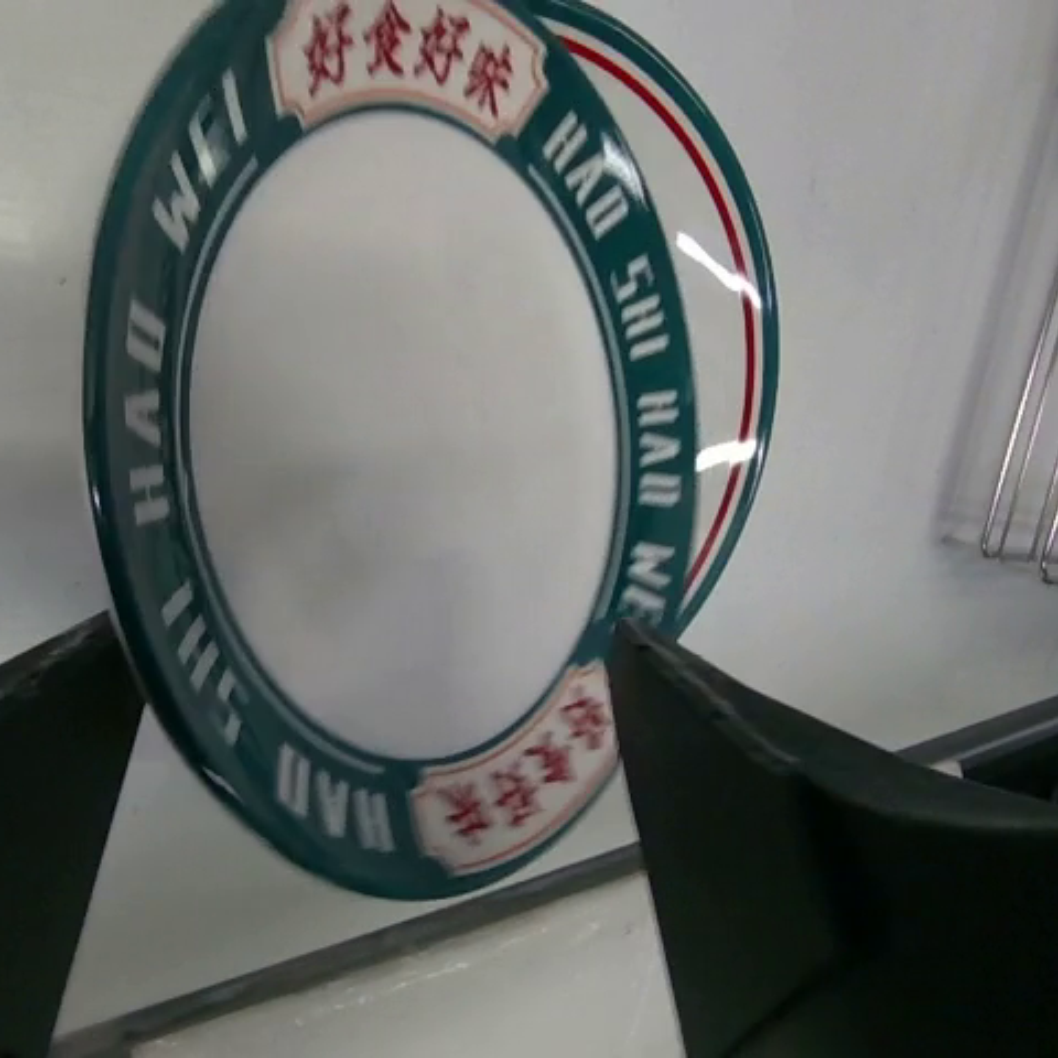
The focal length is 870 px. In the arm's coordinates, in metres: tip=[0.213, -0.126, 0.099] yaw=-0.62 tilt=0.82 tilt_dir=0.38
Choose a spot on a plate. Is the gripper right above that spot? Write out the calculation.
Plate: pixel (393, 446)
Going straight down, the gripper lands at: (235, 547)
Gap right in the image: about 0.046 m
Gap up in the image: about 0.022 m
Image right, in the arm's axes = (cos(yaw), sin(yaw)) = (cos(-0.62), sin(-0.62)) = (0.814, -0.581)
Image up, in the arm's axes = (-sin(yaw), cos(yaw)) = (0.581, 0.814)
Move = gap right * image right + gap up * image up = 0.046 * (0.814, -0.581) + 0.022 * (0.581, 0.814) = (0.050, -0.009) m
Target = tip + move = (0.213, -0.126) + (0.050, -0.009) = (0.263, -0.135) m
Distance to move = sqrt(0.050^2 + (-0.009)^2) = 0.051 m
Lined up (within 0.02 m)? 0.051 >= 0.02, so no
